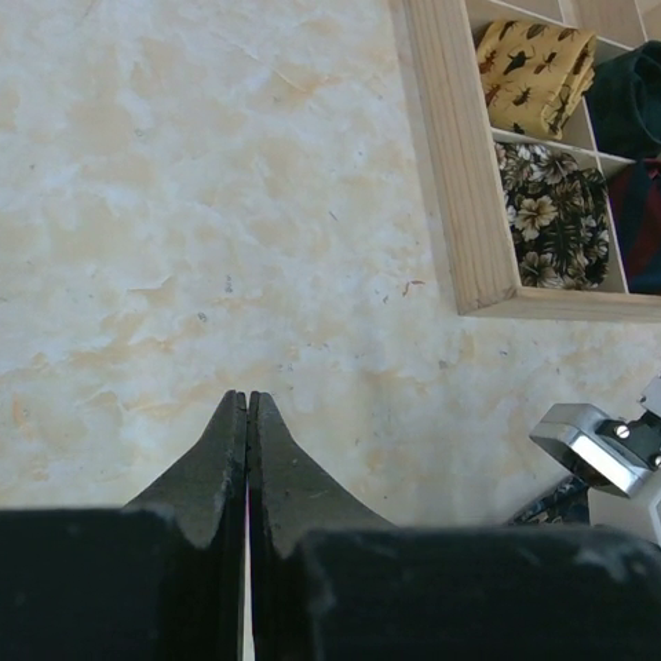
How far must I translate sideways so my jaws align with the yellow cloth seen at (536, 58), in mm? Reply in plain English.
To be in line with the yellow cloth seen at (536, 58), the fingertips should slide 198 mm to the right.

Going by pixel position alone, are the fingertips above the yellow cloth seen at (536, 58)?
No.

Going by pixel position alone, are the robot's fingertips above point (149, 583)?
Yes.

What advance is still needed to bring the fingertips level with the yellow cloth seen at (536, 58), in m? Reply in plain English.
Looking down the gripper's axis, the fingertips are behind the yellow cloth seen at (536, 58) by 0.324 m.

